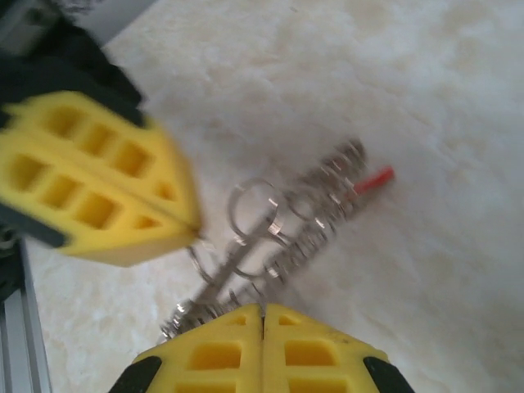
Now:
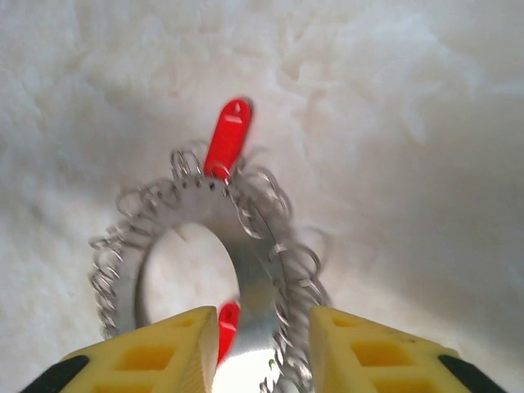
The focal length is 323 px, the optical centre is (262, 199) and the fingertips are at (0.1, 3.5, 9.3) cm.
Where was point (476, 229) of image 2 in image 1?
out of view
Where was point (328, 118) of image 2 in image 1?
[468, 183]
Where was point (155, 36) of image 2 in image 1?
[343, 75]
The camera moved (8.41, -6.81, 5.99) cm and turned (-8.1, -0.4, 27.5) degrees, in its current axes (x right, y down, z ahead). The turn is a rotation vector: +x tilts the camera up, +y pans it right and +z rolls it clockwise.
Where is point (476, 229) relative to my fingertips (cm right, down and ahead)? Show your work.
Same point in image 1: out of view, so can't triangulate
Estimated depth ≈ 11.7 cm
Right of the camera = (x - centre x) · depth / focal length = (476 - 262) · 11.7 / 323 = 7.8 cm
Down from the camera = (y - centre y) · depth / focal length = (229 - 199) · 11.7 / 323 = 1.1 cm
From the fingertips = (right, down, depth) - fingertips = (7.8, 1.1, 11.7) - (0.1, 3.5, 9.3) = (7.7, -2.4, 2.4) cm
Is that point where the fingertips would close? no
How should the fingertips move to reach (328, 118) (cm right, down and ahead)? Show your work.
Same point in image 1: (468, 183)
Lens distortion: small
Corrected for the turn = (468, 183) rotated by (8.1, 0.4, -27.5) degrees = (436, 39)
Shift in x = 436 - 328 = 108 px
Pixels from centre = 436 - 262 = 174 px
Depth = (focal length · move right - pixels from centre · move ahead) / shift = (323 · 8.41 - 174 · 5.99) / 108 = (2716.43 - 1042.26) / 108 = 1674.17 / 108 = 15.5 cm
Right of the camera = (x - centre x) · depth / focal length = (328 - 262) · 15.5 / 323 = 3.2 cm
Down from the camera = (y - centre y) · depth / focal length = (118 - 199) · 15.5 / 323 = -3.9 cm
From the fingertips = (right, down, depth) - fingertips = (3.2, -3.9, 15.5) - (0.1, 3.5, 9.3) = (3.1, -7.4, 6.2) cm
Is that point where the fingertips would close? no
